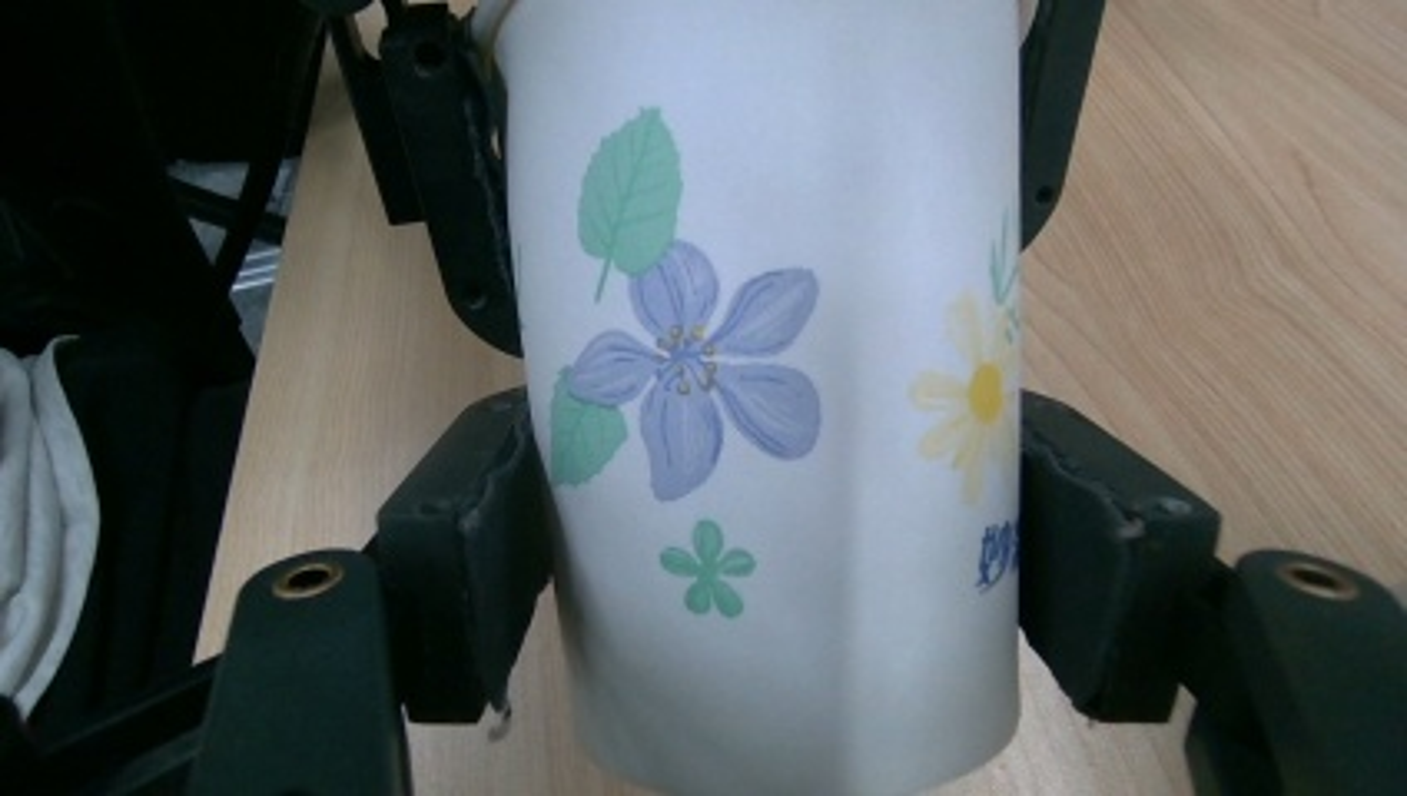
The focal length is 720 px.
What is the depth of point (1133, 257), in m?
0.221
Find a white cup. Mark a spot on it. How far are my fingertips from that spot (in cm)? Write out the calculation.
Where the fingertips would meet: at (759, 439), depth ≈ 11.2 cm
White cup: at (764, 157), depth ≈ 5.6 cm
Forward = object depth − fingertip depth = 5.6 − 11.2 = -5.6 cm
Right of the fingertips ≈ -0.4 cm
Down from the fingertips ≈ -2.5 cm
Total distance = √(forward² + right² + down²) = √((-5.6)² + (-0.4)² + (-2.5)²) = 6.1 cm
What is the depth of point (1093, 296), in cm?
21.4
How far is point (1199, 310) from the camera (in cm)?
20.7
